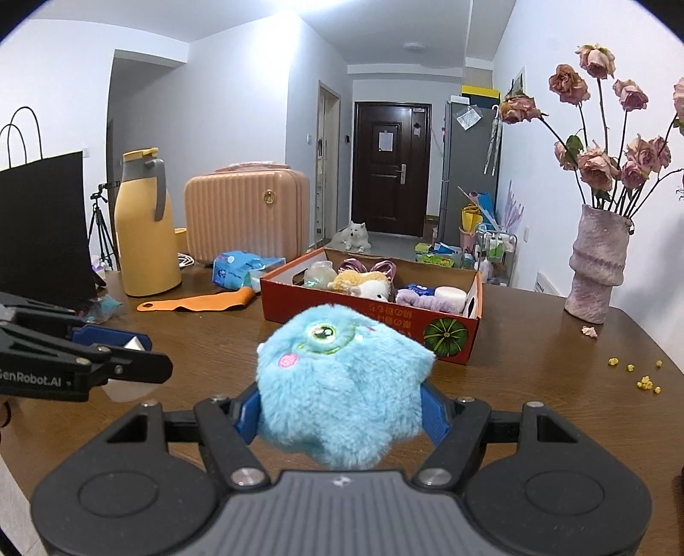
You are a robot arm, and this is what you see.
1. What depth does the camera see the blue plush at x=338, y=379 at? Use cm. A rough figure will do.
Depth: 12 cm.
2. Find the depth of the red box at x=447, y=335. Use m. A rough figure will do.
The red box at x=447, y=335 sits about 0.39 m away.
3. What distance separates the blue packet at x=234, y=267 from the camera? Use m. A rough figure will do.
Roughly 0.61 m.
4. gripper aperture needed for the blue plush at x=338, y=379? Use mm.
I'd estimate 71 mm.
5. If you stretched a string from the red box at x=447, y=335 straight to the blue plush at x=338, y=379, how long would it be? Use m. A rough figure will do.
About 0.31 m.
